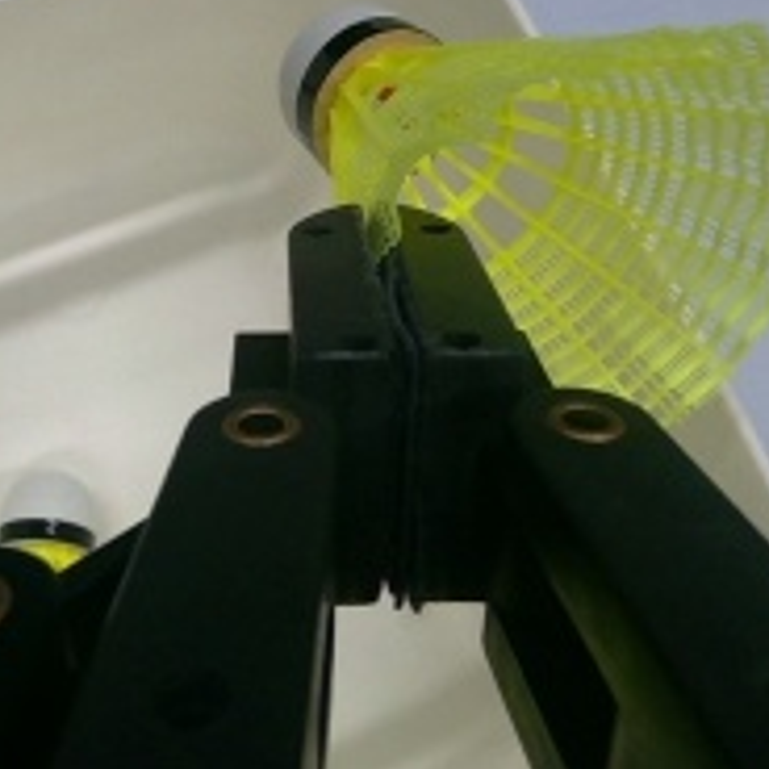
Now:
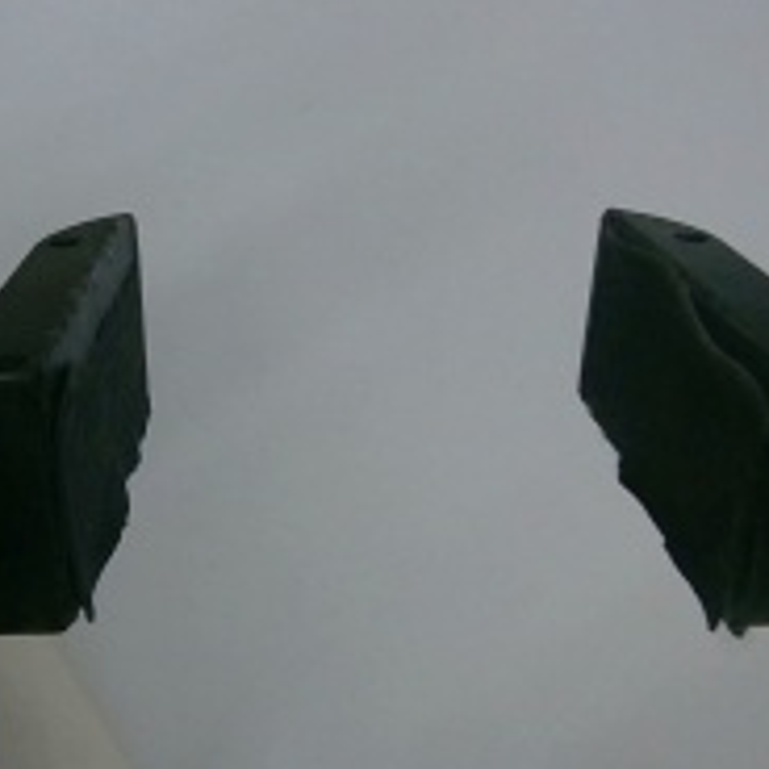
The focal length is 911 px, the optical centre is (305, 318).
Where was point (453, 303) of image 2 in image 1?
out of view
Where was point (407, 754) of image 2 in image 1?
hidden
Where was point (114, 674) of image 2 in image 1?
hidden
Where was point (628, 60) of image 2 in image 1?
out of view
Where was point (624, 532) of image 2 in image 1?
out of view
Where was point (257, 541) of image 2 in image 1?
hidden
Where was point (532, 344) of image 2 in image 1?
out of view
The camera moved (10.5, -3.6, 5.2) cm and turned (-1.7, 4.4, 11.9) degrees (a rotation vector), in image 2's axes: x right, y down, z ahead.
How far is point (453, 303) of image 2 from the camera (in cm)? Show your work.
In image 1: out of view, so can't triangulate
Estimated depth ≈ 27.7 cm
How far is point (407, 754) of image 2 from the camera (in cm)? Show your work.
In image 1: hidden, so can't triangulate
Estimated depth ≈ 24.2 cm
